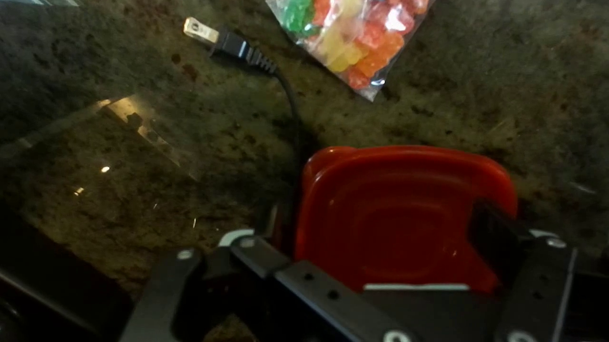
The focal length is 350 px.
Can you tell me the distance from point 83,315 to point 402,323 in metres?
0.262

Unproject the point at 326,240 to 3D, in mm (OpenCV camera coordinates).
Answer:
(14, 50, 256)

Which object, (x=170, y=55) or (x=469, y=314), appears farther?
(x=170, y=55)

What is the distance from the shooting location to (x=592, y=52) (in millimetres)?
216

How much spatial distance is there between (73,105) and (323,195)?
173 mm

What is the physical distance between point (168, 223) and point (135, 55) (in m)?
0.120

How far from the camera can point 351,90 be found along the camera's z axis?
0.224 meters

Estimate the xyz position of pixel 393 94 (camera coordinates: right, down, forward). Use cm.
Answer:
(5.6, -5.1, 22.5)

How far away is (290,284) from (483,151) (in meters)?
0.203

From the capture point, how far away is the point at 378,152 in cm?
23.1

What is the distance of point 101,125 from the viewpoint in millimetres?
232

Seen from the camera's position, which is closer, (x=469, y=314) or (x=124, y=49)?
(x=469, y=314)

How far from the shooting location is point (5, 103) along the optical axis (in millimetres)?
225

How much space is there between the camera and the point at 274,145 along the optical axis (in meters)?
0.238

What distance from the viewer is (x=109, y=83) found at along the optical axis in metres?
0.221

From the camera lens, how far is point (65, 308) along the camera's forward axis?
24.4 centimetres

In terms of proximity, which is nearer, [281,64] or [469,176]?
[281,64]

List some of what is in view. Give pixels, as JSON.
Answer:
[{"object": "clear plastic candy bag", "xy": [358, 45]}]
